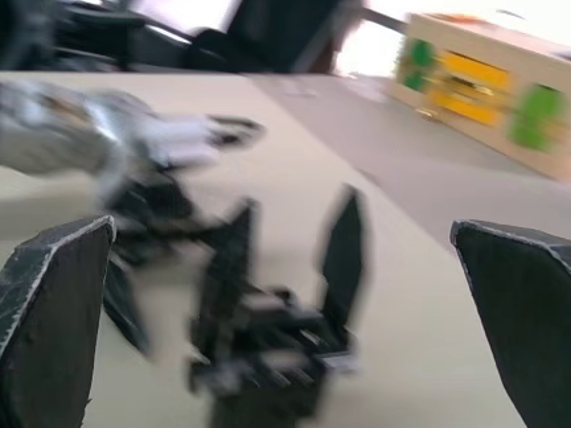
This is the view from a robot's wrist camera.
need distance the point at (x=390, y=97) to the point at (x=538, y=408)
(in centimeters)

78.5 centimeters

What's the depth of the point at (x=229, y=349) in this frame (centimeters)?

23.4 centimeters

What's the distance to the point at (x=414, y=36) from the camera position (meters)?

0.778 meters

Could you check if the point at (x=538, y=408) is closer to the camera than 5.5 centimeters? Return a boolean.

false

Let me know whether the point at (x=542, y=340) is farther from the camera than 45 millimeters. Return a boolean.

true

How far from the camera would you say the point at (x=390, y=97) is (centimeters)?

82.7 centimeters

